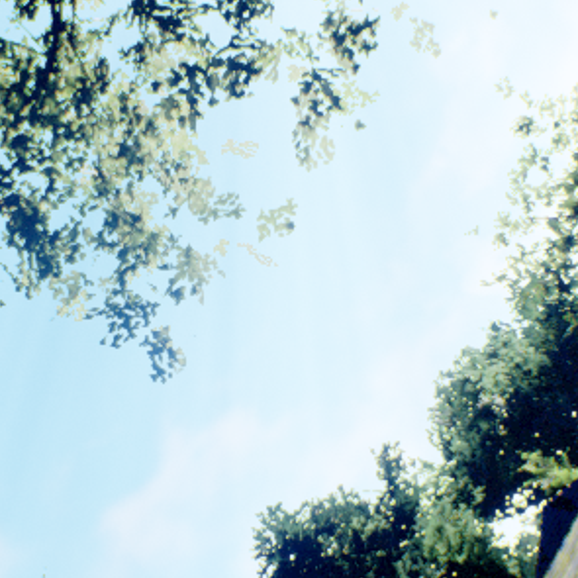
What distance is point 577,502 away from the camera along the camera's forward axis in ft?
124

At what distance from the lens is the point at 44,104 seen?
994 centimetres

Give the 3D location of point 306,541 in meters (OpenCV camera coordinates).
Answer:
(1.32, 21.84, 52.68)

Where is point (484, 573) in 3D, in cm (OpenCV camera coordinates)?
(1502, 2227, 4884)

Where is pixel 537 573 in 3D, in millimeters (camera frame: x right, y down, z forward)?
(14941, 17416, 38467)

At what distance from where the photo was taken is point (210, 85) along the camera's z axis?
789cm

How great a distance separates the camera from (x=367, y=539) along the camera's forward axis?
51.8m

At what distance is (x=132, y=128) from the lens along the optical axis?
44.6 ft

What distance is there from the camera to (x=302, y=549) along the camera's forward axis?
175 ft

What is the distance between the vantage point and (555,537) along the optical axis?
126 feet

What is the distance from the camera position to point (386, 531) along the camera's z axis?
56.3 meters

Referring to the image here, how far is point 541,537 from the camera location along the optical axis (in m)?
38.4
